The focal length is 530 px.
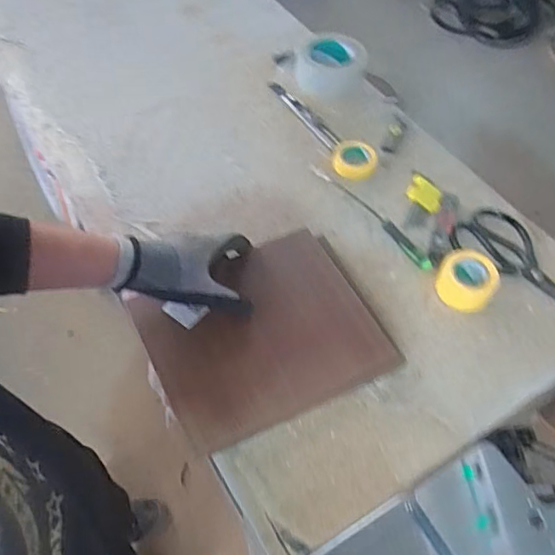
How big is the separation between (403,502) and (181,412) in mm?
236

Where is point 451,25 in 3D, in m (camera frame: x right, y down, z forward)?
(0.755, -1.087, 2.327)

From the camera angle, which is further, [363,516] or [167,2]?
[167,2]

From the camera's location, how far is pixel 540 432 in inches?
56.93

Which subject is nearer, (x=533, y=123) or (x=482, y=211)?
(x=482, y=211)

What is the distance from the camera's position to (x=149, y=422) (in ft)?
4.92

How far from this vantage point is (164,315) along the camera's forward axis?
59.1cm

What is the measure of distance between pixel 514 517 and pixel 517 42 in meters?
2.24

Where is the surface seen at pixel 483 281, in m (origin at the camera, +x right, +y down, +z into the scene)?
(0.251, 0.005, 0.634)

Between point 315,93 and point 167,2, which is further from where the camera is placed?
point 167,2

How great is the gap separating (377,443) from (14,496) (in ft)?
1.14

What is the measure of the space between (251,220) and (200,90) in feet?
0.98

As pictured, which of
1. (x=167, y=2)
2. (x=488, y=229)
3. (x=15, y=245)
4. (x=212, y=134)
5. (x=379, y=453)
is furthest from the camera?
(x=167, y=2)

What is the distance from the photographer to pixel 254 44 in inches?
37.44

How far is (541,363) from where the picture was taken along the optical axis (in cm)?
58.6

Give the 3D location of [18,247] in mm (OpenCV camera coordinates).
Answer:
(-225, -25, 468)

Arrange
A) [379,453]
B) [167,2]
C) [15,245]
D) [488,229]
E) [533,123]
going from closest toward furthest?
[15,245] → [379,453] → [488,229] → [167,2] → [533,123]

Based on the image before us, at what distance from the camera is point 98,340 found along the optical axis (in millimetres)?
1644

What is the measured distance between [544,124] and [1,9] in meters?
1.98

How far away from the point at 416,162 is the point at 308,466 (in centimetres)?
46.4

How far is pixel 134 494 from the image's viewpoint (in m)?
1.41

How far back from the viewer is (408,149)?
2.595 feet

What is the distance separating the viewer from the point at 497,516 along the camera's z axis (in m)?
0.77
